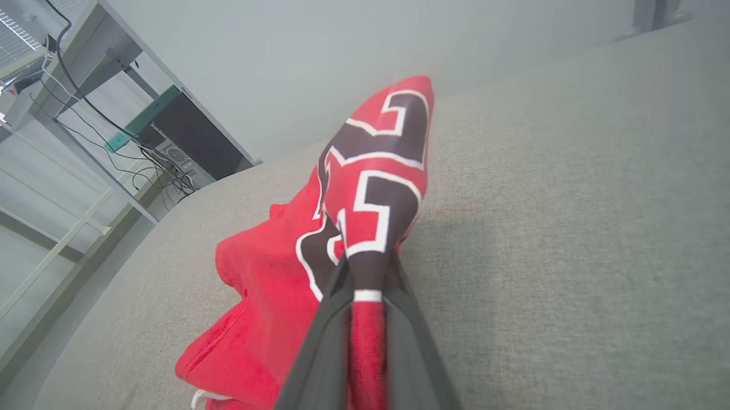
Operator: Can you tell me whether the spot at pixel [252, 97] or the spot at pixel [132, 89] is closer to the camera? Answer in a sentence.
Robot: It looks like the spot at pixel [252, 97] is nearer.
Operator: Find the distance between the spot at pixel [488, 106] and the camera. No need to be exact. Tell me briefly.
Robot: Close to 28 centimeters.
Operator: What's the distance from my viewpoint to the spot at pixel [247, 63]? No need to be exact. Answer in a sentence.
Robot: It's 68 centimeters away.
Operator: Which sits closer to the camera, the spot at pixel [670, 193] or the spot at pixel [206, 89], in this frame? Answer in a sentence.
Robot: The spot at pixel [670, 193] is nearer the lens.
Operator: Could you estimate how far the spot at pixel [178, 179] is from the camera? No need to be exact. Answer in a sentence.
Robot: That's 134 centimeters.
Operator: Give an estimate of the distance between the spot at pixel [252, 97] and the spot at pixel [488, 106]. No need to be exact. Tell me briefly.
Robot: Roughly 68 centimeters.
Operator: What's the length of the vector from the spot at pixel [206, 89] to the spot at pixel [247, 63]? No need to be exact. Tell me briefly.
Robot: Roughly 18 centimeters in a straight line.
